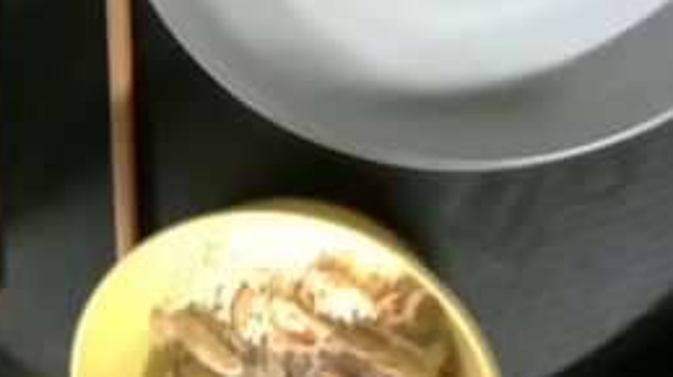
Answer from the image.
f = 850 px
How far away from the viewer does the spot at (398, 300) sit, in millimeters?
The depth is 261 millimeters.
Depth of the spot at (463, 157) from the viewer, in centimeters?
Around 24.6 centimeters.
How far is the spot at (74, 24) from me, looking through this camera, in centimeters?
Looks like 25.2 centimeters.
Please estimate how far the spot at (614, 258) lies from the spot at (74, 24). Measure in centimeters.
I get 17.3 centimeters.
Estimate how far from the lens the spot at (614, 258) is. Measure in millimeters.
Close to 255 millimeters.
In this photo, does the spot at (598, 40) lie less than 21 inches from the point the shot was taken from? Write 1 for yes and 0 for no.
1
